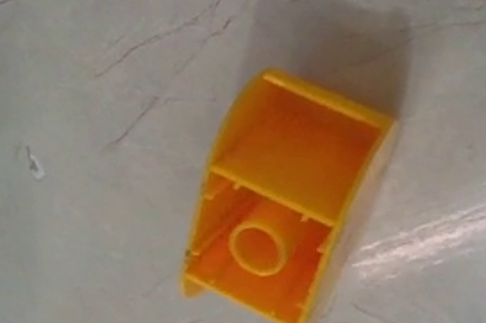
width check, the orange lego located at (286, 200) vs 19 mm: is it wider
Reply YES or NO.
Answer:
YES
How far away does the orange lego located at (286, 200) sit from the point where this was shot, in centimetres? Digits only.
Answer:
14.4
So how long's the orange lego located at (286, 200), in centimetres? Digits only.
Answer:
5.2
